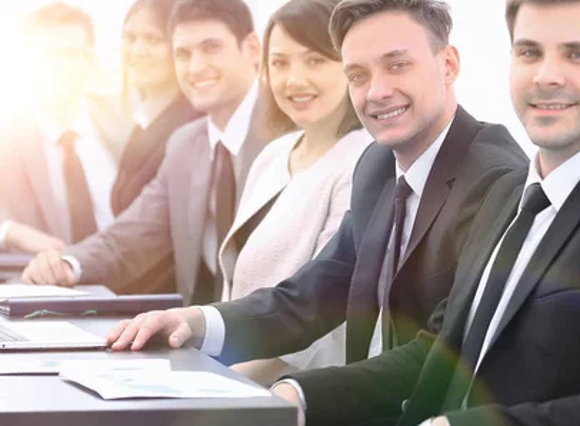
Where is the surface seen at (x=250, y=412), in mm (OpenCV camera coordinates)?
(-48, 244, 1478)

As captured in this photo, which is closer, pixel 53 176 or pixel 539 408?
pixel 539 408

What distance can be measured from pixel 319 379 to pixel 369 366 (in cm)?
13

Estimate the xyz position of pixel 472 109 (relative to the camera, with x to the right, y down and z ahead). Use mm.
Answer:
(905, -515, 5960)

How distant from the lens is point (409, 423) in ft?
6.82

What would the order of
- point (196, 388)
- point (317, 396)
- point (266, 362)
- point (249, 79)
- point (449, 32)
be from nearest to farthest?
point (196, 388) < point (317, 396) < point (449, 32) < point (266, 362) < point (249, 79)

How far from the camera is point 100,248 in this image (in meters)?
4.88

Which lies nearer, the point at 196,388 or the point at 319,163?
the point at 196,388

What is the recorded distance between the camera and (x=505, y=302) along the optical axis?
1.95 meters

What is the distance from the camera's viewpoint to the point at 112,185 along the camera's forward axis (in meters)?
5.50

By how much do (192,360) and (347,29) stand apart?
3.65 ft

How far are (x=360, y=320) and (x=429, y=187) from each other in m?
0.32

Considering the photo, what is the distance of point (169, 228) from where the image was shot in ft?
16.5

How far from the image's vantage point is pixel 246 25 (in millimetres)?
5035

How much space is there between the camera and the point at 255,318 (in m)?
2.47

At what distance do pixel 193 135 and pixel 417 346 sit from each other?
2900 millimetres

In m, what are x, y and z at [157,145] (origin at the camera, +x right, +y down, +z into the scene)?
(-0.57, -0.29, 5.24)

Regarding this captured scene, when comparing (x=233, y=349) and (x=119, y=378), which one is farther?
(x=233, y=349)

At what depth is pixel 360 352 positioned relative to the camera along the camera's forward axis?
2588 mm

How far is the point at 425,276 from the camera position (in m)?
2.41

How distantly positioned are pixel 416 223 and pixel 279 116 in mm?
1710

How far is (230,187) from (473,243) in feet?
8.54

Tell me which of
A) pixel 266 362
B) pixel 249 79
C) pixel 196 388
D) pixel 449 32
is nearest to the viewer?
pixel 196 388
